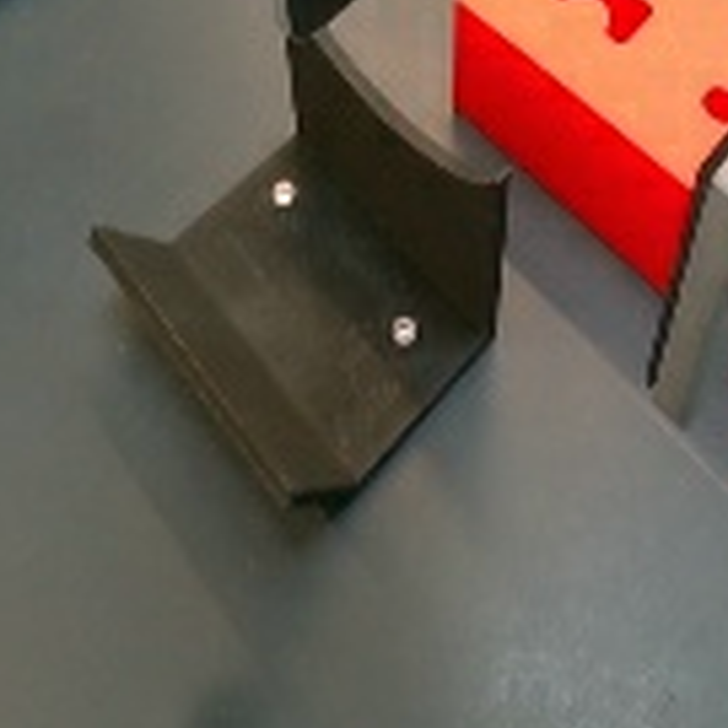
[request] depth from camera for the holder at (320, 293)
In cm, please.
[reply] The depth is 35.1 cm.
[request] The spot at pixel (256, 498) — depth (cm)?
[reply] It's about 32.3 cm away.
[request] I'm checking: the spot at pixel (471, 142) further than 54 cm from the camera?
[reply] Nope
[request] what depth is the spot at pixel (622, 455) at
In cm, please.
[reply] Approximately 31.9 cm.
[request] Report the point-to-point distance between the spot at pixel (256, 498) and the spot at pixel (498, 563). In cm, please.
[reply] The distance is about 9.2 cm.
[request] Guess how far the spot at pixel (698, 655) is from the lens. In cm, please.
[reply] The camera is 28.6 cm from the spot at pixel (698, 655).
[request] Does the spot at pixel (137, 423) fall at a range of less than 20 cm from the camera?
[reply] Nope
